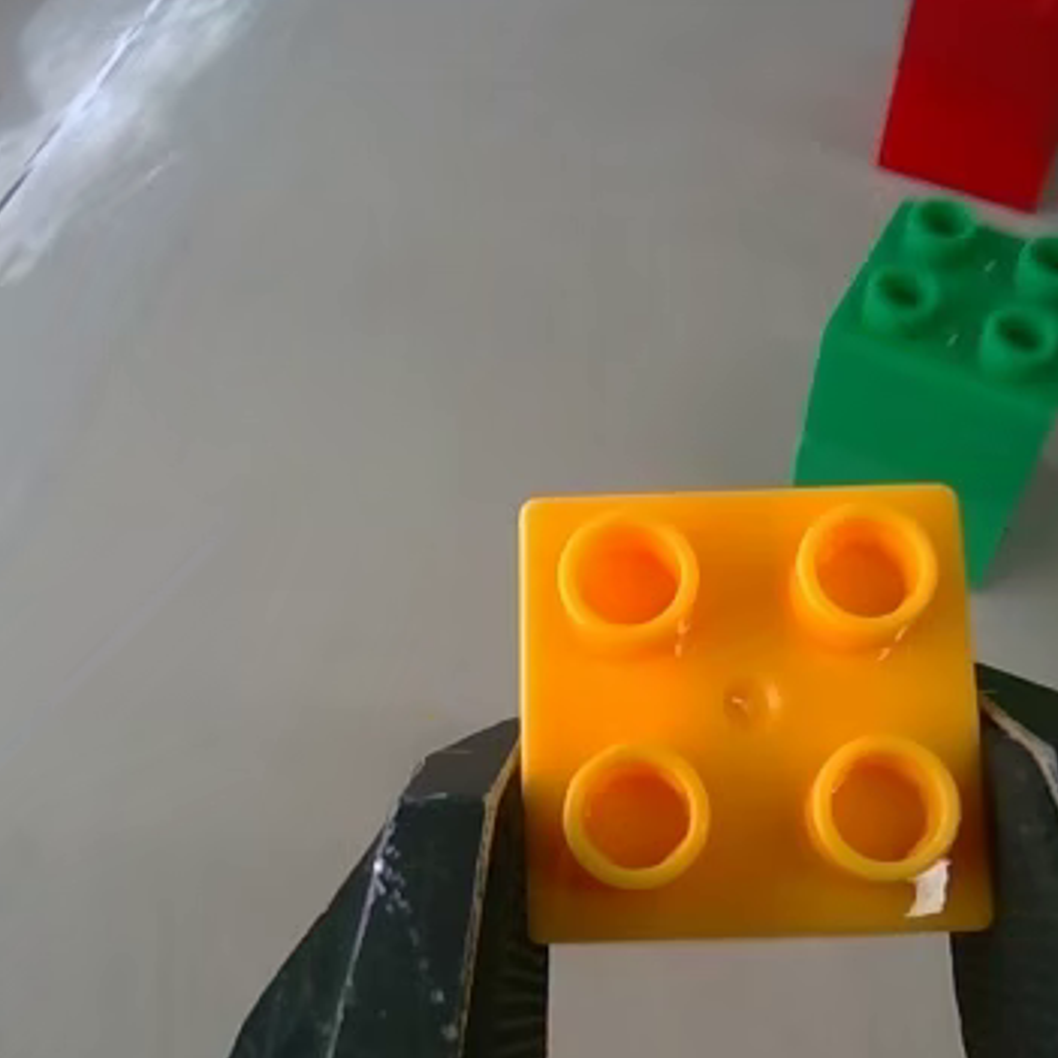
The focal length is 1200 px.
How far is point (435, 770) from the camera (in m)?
0.09
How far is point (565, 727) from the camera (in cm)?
8.9
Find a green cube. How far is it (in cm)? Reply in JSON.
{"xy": [960, 333], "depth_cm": 15.6}
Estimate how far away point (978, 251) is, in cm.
16.0
